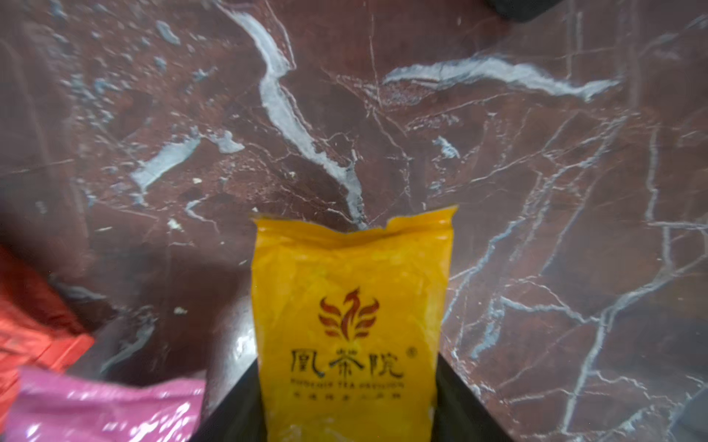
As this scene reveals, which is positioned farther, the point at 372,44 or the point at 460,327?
the point at 460,327

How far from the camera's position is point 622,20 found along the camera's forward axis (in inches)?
5.15

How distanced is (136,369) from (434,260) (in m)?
0.15

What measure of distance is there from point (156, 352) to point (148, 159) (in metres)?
0.09

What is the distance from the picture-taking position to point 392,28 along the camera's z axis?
0.380 ft

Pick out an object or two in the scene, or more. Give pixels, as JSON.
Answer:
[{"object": "orange bag", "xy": [350, 325]}]

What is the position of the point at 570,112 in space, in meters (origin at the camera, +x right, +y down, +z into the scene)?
(0.121, -0.053, 0.135)

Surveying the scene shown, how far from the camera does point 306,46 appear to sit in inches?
4.42

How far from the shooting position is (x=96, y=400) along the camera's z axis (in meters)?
0.08

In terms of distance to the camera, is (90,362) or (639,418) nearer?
(90,362)

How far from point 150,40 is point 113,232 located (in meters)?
0.08

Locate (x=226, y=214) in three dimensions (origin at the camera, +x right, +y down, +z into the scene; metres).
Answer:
(-0.058, -0.001, 0.118)

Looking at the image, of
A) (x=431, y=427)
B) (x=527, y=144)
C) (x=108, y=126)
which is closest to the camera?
(x=431, y=427)

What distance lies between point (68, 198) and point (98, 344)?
6.6cm

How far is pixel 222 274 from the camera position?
0.401ft

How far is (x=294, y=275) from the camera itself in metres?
0.07

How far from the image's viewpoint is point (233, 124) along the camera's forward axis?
11.3 cm

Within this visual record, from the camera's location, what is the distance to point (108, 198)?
4.35 inches
